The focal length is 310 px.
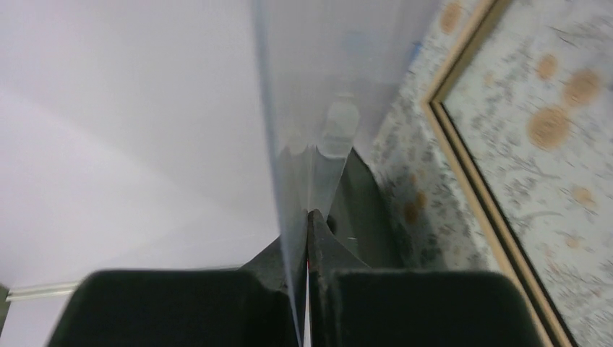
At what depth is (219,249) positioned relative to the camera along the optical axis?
92.8 centimetres

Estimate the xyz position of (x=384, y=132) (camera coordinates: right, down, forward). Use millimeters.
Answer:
(141, -83, 585)

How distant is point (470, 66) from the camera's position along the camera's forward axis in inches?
14.43

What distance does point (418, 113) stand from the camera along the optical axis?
47.7cm

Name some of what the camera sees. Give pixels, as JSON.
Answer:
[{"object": "clear sheet", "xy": [325, 73]}]

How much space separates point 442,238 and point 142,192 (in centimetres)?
57.1

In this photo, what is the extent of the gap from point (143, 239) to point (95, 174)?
283mm

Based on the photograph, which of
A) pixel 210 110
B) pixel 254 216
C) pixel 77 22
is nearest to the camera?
pixel 77 22

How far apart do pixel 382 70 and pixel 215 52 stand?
258mm

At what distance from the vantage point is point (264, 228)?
87.4cm

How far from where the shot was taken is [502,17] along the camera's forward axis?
1.054 ft

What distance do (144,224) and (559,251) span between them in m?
0.77

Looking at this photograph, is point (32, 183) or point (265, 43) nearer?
point (265, 43)

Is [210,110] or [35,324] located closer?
[210,110]

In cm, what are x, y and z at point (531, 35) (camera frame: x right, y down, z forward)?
(20.9, -13.3, 29.0)

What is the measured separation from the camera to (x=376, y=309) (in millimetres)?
31

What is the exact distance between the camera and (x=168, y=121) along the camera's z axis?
0.50 m

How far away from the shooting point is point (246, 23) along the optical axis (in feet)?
1.31
